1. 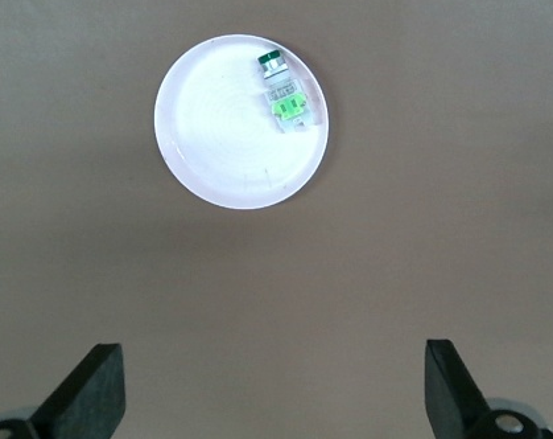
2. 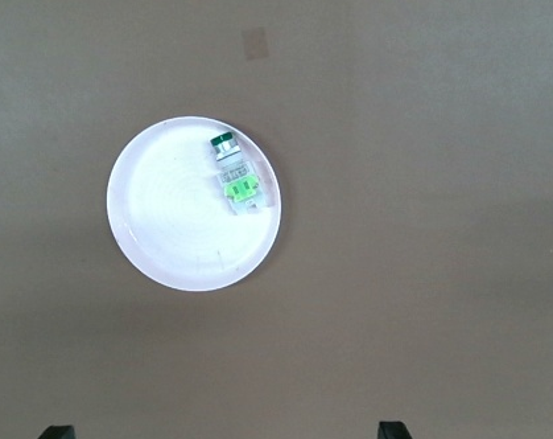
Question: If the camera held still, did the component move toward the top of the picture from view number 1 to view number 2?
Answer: No

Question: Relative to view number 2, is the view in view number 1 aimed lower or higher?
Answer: Lower

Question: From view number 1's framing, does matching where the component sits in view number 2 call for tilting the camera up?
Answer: Yes

